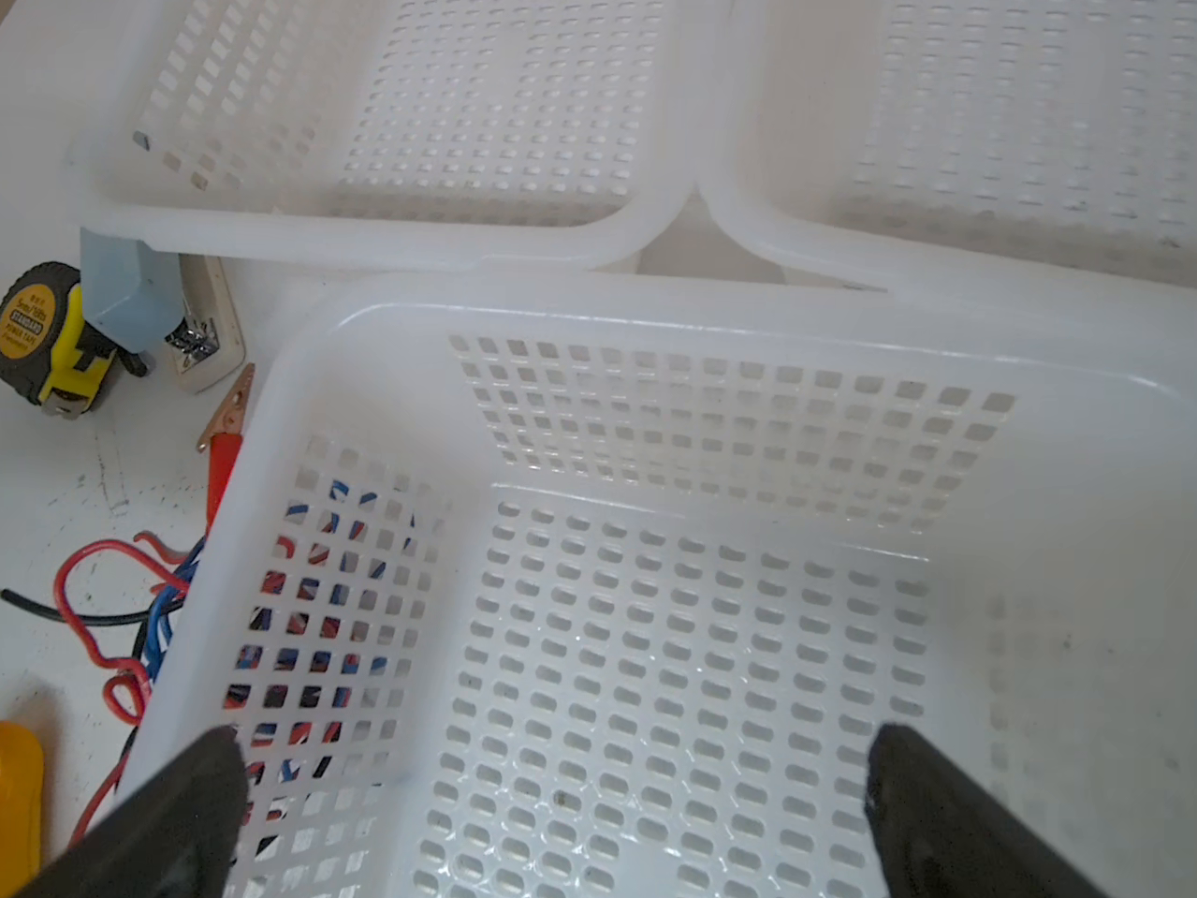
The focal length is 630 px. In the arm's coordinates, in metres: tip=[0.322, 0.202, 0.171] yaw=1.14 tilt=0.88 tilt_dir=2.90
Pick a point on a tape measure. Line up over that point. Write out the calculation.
Tape measure: pixel (51, 357)
Where the gripper would land: (645, 716)
Gap right in the image ≈ -0.302 m
Gap up in the image ≈ 0.163 m
Image right, in the arm's axes = (cos(yaw), sin(yaw)) = (cos(1.14), sin(1.14)) = (0.418, 0.909)
Image up, in the arm's axes = (-sin(yaw), cos(yaw)) = (-0.909, 0.418)
Move = gap right × image right + gap up × image up = -0.302 × (0.418, 0.909) + 0.163 × (-0.909, 0.418) = (-0.274, -0.206) m
Target = tip + move = (0.322, 0.202) + (-0.274, -0.206) = (0.048, -0.004) m
Length of the move = √((-0.274)² + (-0.206)²) = 0.343 m
Lined up already (within 0.02 m)? 0.343 ≥ 0.02, so no
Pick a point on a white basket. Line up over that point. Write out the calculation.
White basket: pixel (676, 528)
Where the gripper would land: (645, 716)
Gap right in the image ≈ 0.017 m
Gap up in the image ≈ 0.064 m
Image right, in the arm's axes = (cos(yaw), sin(yaw)) = (cos(1.14), sin(1.14)) = (0.418, 0.909)
Image up, in the arm's axes = (-sin(yaw), cos(yaw)) = (-0.909, 0.418)
Move = gap right × image right + gap up × image up = 0.017 × (0.418, 0.909) + 0.064 × (-0.909, 0.418) = (-0.051, 0.042) m
Target = tip + move = (0.322, 0.202) + (-0.051, 0.042) = (0.271, 0.244) m
Length of the move = √((-0.051)² + 0.042²) = 0.066 m
Lined up already (within 0.02 m)? 0.066 ≥ 0.02, so no
